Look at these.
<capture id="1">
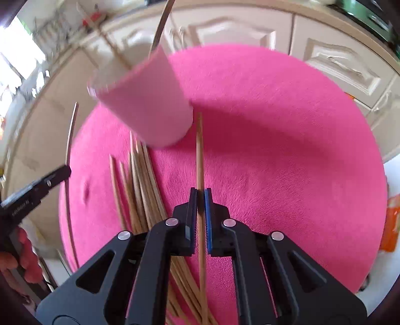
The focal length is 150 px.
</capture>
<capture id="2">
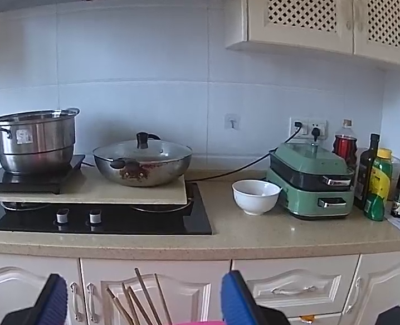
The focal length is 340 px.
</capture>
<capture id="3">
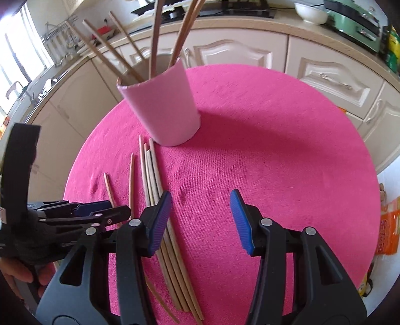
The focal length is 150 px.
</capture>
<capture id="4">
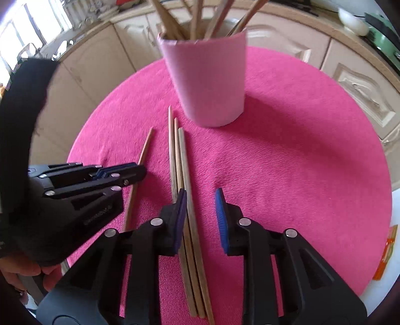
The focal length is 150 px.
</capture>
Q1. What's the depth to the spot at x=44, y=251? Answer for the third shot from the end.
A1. 81.2 cm.

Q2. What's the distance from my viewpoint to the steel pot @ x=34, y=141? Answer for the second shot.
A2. 93.4 cm.

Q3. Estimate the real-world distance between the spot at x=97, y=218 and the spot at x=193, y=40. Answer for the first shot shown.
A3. 62.2 cm.

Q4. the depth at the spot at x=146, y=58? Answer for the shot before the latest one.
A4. 16.8 cm.

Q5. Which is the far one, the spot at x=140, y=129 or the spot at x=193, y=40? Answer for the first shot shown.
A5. The spot at x=193, y=40.

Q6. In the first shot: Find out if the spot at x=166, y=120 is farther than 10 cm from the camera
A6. Yes.

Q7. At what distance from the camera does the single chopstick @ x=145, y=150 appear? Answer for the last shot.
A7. 17.7 cm.

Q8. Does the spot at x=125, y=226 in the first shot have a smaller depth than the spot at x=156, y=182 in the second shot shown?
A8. Yes.

